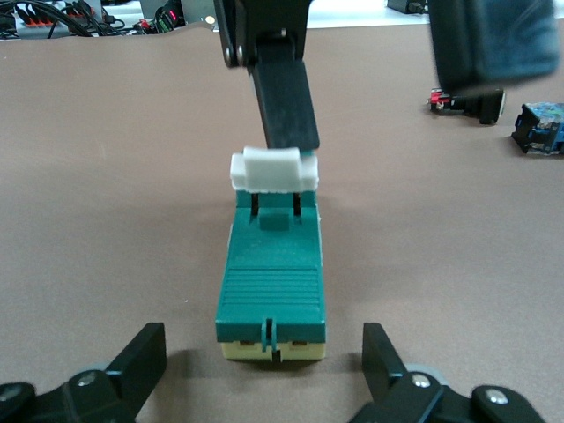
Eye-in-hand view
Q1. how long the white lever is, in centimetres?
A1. 4.2 centimetres

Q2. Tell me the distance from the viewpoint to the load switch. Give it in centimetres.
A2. 14.5 centimetres

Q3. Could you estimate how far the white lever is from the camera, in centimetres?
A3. 15.7 centimetres

